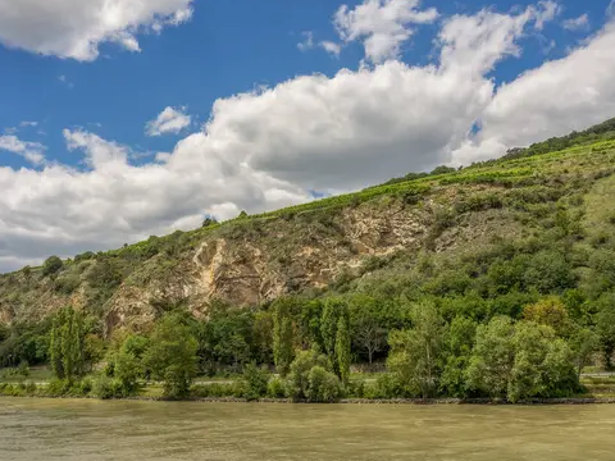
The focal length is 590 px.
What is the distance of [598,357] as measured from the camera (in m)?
60.7

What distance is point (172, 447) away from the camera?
3147cm

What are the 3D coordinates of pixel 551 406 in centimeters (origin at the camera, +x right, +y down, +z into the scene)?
(1897, 1377, 4644)

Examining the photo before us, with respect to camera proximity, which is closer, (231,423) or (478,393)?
(231,423)

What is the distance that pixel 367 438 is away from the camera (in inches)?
1296

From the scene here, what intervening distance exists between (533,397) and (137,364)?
43472 mm

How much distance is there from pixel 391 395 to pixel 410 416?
1202 centimetres

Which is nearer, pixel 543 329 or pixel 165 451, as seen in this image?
pixel 165 451

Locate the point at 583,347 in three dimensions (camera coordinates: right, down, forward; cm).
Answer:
(2422, 1037, 5276)

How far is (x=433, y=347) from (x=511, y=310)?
69.1 ft

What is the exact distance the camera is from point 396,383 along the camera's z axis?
54409 millimetres

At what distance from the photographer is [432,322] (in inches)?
2158

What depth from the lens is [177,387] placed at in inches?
2498

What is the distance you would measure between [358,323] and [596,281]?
99.1 feet

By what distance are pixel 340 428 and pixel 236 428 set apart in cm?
704

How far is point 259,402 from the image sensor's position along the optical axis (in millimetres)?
57968

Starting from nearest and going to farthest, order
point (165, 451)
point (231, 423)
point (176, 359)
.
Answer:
point (165, 451), point (231, 423), point (176, 359)

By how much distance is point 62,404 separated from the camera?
63563 millimetres

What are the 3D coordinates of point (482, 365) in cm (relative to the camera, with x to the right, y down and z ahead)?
(1464, 1140, 4987)

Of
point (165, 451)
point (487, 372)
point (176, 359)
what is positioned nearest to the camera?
point (165, 451)

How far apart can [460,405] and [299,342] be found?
27.0m

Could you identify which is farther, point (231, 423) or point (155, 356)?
point (155, 356)

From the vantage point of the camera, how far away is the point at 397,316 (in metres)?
74.8
